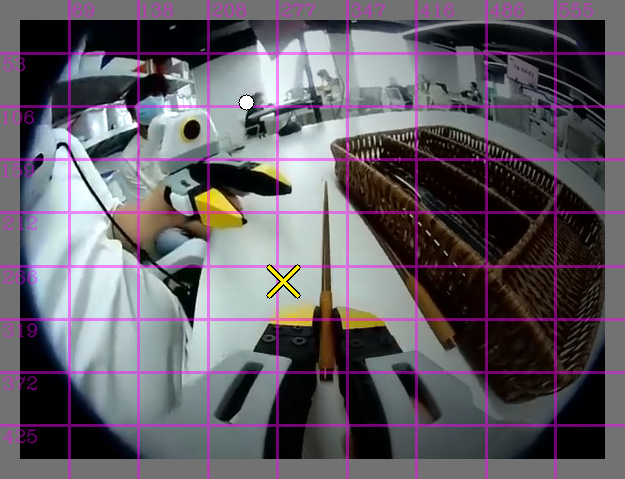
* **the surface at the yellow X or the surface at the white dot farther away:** The surface at the white dot.
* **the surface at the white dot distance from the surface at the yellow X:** 408.8 centimeters.
